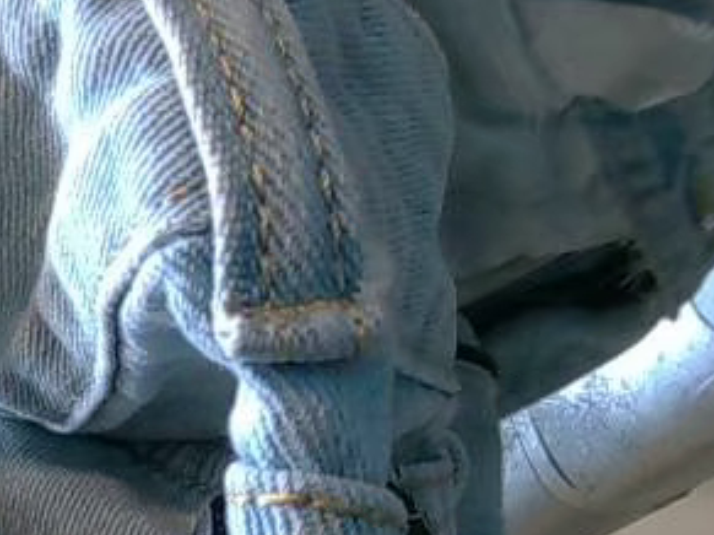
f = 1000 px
which is deeper the spot at (x=675, y=393) or the spot at (x=82, y=89)
(A) the spot at (x=675, y=393) (B) the spot at (x=82, y=89)

(A) the spot at (x=675, y=393)

Which is nearer to us in this shot, the spot at (x=702, y=413) or the spot at (x=185, y=195)?
(A) the spot at (x=702, y=413) (B) the spot at (x=185, y=195)

(B) the spot at (x=185, y=195)

How far does the spot at (x=199, y=268) lie from the point of view of this shot?
(A) 1.9 centimetres (B) 3.9 centimetres (C) 8.0 centimetres (D) 16.5 centimetres

(C) 8.0 centimetres

